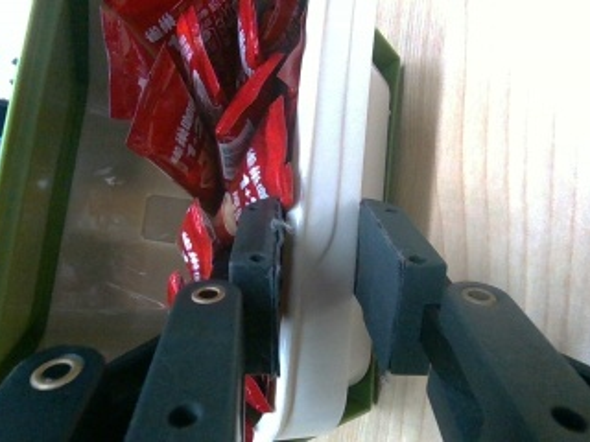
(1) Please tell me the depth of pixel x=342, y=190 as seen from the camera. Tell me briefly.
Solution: Its depth is about 3.8 in.
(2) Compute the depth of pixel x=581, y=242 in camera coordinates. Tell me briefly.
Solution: The camera is 3.9 in from pixel x=581, y=242.
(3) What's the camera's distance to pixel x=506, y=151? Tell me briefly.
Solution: That's 4.8 in.
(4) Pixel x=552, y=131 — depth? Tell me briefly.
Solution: 4.3 in, roughly.
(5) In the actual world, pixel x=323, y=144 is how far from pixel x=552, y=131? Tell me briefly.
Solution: The distance is about 2.6 in.
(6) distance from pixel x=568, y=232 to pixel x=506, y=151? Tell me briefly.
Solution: Around 1.2 in.
